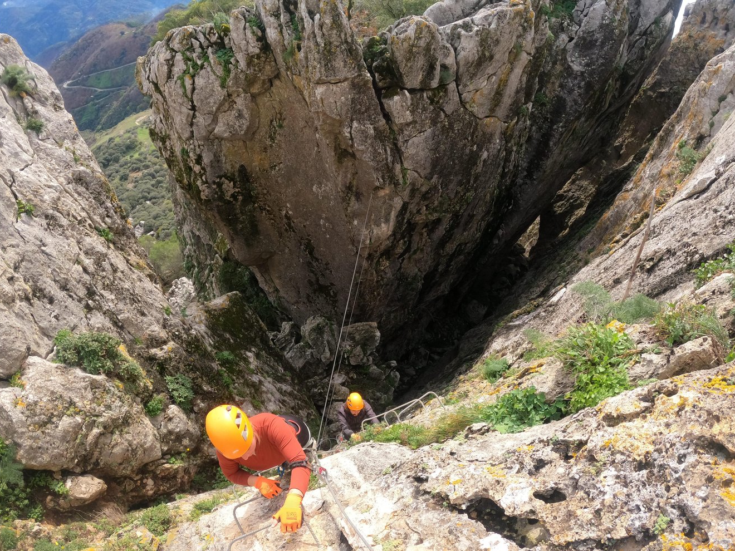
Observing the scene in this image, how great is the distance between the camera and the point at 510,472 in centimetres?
398

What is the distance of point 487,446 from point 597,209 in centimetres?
1466

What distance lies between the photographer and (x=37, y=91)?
32.4 ft

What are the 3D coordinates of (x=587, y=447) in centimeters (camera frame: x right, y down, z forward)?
(189, 148, 376)

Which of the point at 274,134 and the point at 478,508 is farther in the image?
the point at 274,134

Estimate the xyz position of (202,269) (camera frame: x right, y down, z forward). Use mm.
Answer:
(-6796, -266, 17874)

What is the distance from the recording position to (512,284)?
18810 millimetres

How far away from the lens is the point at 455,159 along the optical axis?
1240 centimetres

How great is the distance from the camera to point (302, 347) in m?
15.1

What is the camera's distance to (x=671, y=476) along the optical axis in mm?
3177

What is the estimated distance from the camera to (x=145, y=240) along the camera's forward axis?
98.5 feet

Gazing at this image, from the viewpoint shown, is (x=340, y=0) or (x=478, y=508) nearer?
(x=478, y=508)

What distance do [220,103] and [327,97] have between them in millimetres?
3053

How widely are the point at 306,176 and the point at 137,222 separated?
33423mm

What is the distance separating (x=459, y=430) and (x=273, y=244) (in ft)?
35.0

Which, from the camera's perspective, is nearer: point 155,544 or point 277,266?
point 155,544

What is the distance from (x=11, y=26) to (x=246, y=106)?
221ft

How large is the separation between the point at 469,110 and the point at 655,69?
12212mm

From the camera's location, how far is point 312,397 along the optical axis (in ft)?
46.9

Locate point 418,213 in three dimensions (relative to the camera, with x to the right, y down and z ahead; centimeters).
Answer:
(154, -189, 1323)

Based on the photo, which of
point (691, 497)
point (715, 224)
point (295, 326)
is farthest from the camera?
point (295, 326)

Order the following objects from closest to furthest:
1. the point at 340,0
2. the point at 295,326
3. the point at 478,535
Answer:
the point at 478,535 → the point at 340,0 → the point at 295,326

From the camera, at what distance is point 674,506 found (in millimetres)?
3050
